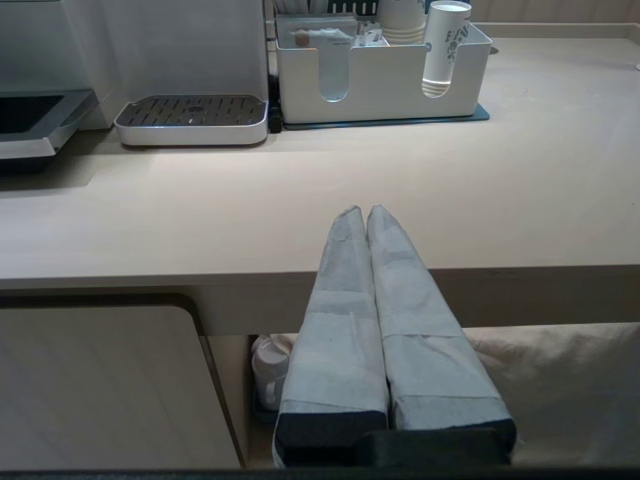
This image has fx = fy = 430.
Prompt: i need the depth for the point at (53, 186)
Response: 49.4 centimetres

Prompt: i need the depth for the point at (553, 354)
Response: 70.7 centimetres

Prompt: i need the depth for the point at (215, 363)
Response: 50.4 centimetres

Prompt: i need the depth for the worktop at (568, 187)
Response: 49.3 centimetres

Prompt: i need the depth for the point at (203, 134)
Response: 54.4 centimetres

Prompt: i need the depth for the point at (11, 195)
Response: 48.1 centimetres

